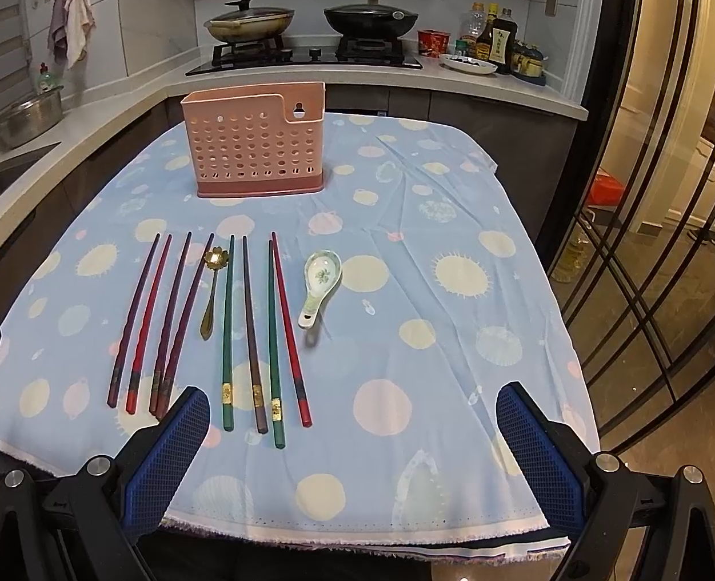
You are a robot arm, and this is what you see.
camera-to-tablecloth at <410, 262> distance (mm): 384
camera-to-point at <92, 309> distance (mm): 310
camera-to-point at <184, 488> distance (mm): 205
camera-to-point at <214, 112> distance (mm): 375
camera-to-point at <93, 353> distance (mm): 274
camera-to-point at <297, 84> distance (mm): 414
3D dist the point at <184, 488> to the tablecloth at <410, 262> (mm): 309
